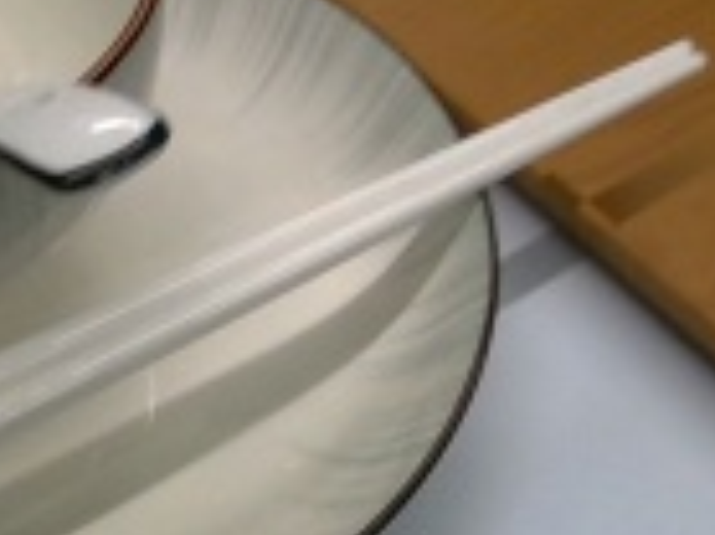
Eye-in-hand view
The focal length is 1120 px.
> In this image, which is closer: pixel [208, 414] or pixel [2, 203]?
pixel [2, 203]
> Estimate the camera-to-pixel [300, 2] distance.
around 0.242m
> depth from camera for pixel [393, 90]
around 0.230m
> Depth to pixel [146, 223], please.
around 0.225m
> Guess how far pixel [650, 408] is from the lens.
around 0.220m
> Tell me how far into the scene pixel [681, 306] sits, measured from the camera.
around 0.222m
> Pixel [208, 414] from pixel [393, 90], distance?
around 0.077m
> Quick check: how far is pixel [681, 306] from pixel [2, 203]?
around 0.132m
